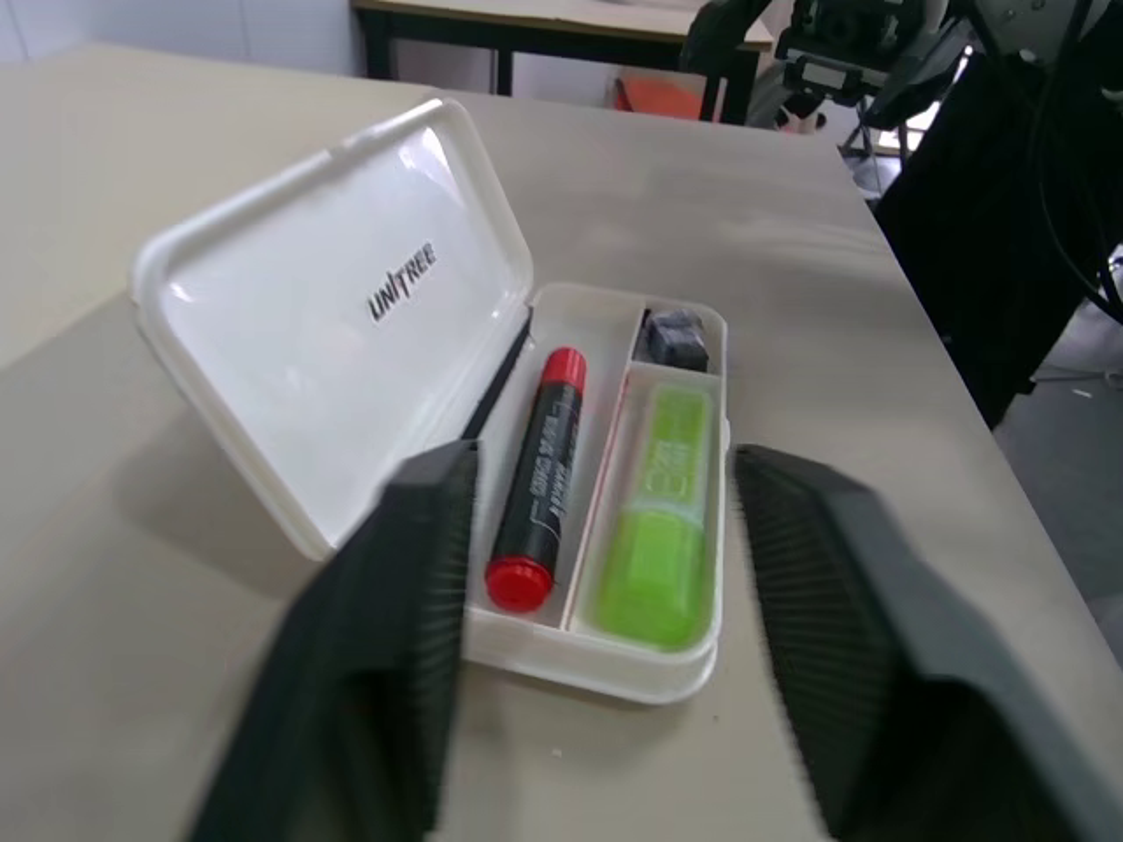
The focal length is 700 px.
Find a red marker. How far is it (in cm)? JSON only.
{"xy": [520, 569], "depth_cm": 17.7}
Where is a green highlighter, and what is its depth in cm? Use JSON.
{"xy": [650, 597], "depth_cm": 17.6}
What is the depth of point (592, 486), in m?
0.23
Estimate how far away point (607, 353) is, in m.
0.30
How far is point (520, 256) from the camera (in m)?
0.31
